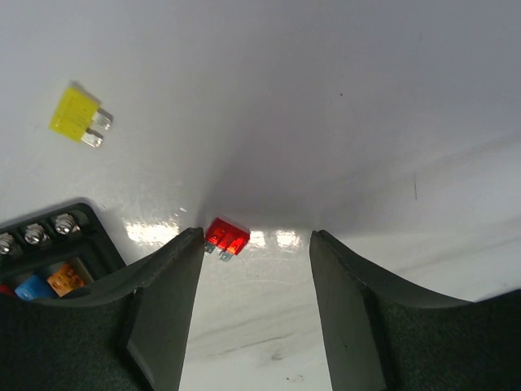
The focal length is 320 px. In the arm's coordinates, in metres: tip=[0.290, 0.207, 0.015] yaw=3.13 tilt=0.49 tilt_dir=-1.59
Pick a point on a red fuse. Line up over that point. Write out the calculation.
Red fuse: pixel (223, 235)
Going straight down, the gripper lands at: (250, 233)
Offset right in the image ~ -0.013 m
Offset up in the image ~ 0.000 m
Image right, in the arm's axes = (cos(yaw), sin(yaw)) = (cos(3.13), sin(3.13)) = (-1.000, 0.012)
Image up, in the arm's axes = (-sin(yaw), cos(yaw)) = (-0.012, -1.000)
Move = offset right * image right + offset up * image up = -0.013 * (-1.000, 0.012) + 0.000 * (-0.012, -1.000) = (0.013, 0.000) m
Goal = tip + move = (0.290, 0.207) + (0.013, 0.000) = (0.303, 0.207) m
Length of the move = sqrt(0.013**2 + 0.000**2) = 0.013 m
Lined up before moving (within 0.02 m)? 0.013 < 0.02, so yes
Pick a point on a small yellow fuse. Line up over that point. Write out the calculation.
Small yellow fuse: pixel (78, 112)
Going straight down, the gripper lands at: (250, 233)
Offset right in the image ~ -0.068 m
Offset up in the image ~ 0.057 m
Image right, in the arm's axes = (cos(yaw), sin(yaw)) = (cos(3.13), sin(3.13)) = (-1.000, 0.012)
Image up, in the arm's axes = (-sin(yaw), cos(yaw)) = (-0.012, -1.000)
Move = offset right * image right + offset up * image up = -0.068 * (-1.000, 0.012) + 0.057 * (-0.012, -1.000) = (0.067, -0.058) m
Goal = tip + move = (0.290, 0.207) + (0.067, -0.058) = (0.357, 0.149) m
Length of the move = sqrt(0.067**2 + (-0.058)**2) = 0.089 m
Lined up before moving (within 0.02 m)? 0.089 >= 0.02, so no
